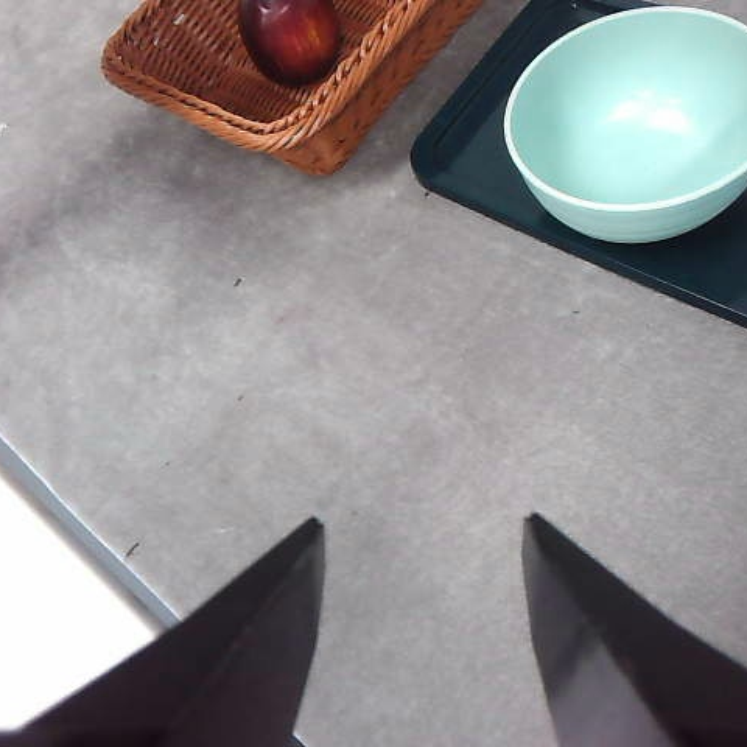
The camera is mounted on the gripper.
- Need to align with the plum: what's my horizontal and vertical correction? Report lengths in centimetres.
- 7.7 centimeters to the left and 10.7 centimeters up
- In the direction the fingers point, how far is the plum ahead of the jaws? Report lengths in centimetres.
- ~36.3 centimeters
